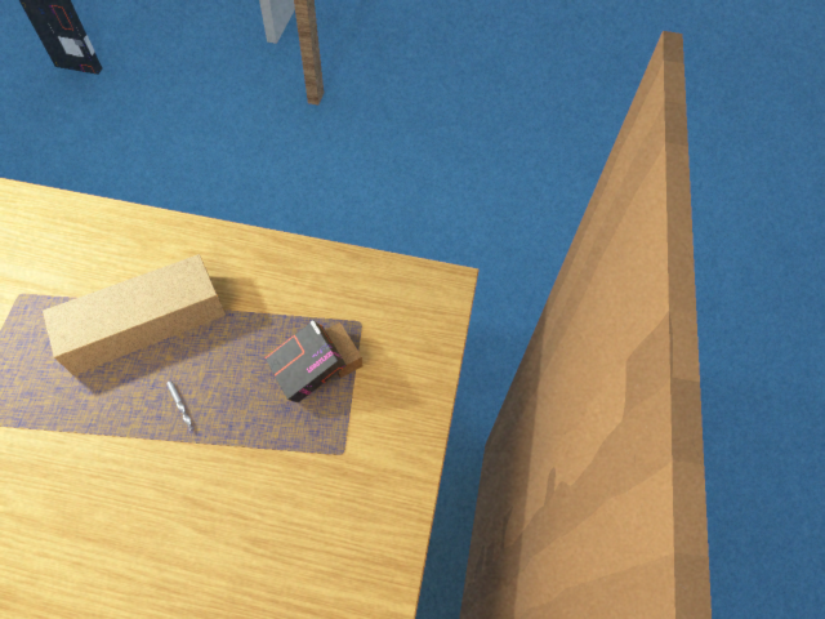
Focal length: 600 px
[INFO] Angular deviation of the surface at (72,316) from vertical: 90°
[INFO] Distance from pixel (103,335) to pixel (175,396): 13.1cm
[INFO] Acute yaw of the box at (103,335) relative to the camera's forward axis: 59°
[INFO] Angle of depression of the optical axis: 59°
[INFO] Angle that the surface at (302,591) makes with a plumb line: 90°
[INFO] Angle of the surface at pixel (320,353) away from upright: 65°
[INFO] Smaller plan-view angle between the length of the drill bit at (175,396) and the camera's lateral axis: 57°
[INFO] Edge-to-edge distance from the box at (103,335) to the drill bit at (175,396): 7.5cm
